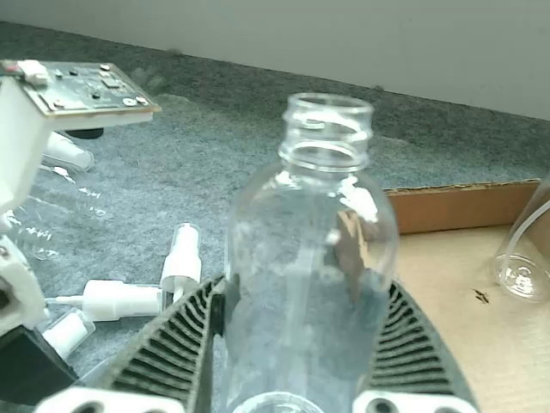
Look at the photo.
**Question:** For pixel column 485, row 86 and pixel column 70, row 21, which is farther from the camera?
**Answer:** pixel column 70, row 21

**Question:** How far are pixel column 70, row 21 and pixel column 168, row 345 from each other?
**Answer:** 53.0 centimetres

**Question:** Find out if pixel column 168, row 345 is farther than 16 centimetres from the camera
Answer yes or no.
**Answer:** no

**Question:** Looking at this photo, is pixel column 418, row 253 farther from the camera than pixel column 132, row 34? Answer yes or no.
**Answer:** no

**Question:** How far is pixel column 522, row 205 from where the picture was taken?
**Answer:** 27.9 centimetres

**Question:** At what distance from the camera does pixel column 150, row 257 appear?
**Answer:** 25.3 centimetres

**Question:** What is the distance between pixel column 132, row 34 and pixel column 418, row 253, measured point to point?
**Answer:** 42.0 centimetres

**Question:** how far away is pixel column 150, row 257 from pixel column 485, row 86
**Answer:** 36.7 centimetres

